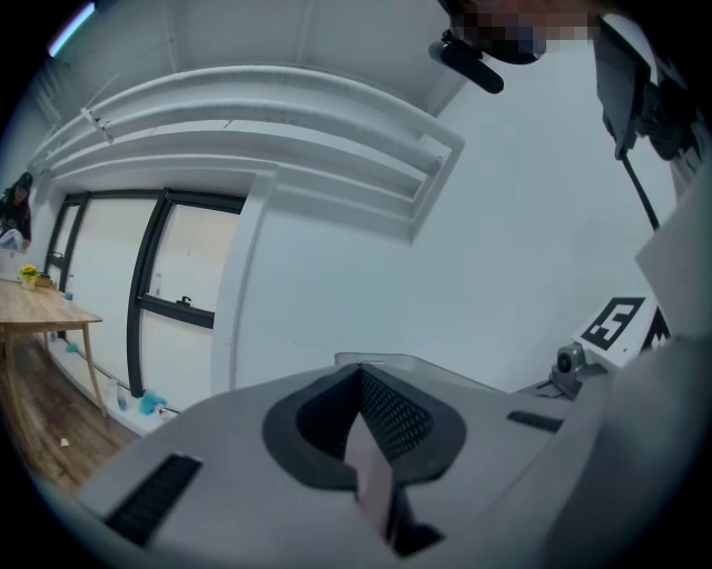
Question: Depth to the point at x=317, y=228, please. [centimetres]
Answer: 89.8

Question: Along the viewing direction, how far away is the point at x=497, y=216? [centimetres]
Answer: 50.1

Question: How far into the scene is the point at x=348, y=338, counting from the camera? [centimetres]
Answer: 86.8

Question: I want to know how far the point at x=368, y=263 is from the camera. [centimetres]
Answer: 96.4

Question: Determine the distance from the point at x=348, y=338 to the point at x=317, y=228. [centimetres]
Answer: 62.9

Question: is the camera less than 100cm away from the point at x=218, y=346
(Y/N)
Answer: Y

